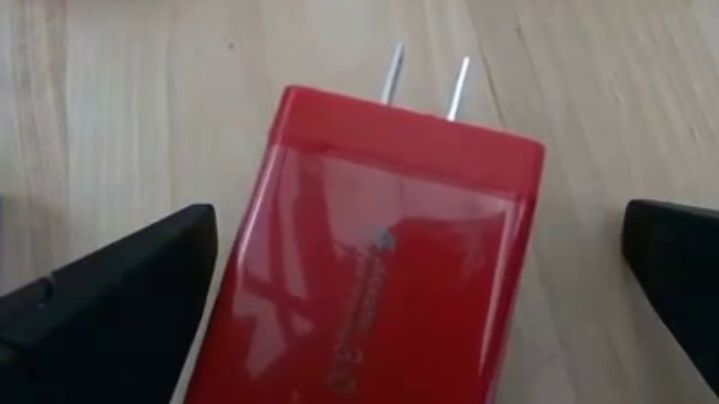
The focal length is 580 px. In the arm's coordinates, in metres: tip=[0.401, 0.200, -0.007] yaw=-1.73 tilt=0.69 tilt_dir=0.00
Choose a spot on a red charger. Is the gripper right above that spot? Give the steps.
Red charger: pixel (368, 297)
Spot straight below the gripper: (430, 229)
Error right in the picture ≈ -0.009 m
Error up in the picture ≈ -0.014 m
Picture right, in the arm's axes = (cos(yaw), sin(yaw)) = (cos(-1.73), sin(-1.73)) = (-0.159, -0.987)
Picture up, in the arm's axes = (-sin(yaw), cos(yaw)) = (0.987, -0.159)
Move = error right * picture right + error up * picture up = -0.009 * (-0.159, -0.987) + (-0.014) * (0.987, -0.159) = (-0.012, 0.011) m
New position = tip + move = (0.401, 0.200) + (-0.012, 0.011) = (0.389, 0.211) m
Length of the move = sqrt((-0.012)^2 + 0.011^2) = 0.016 m
Lined up (within 0.02 m)? 0.016 < 0.02, so yes
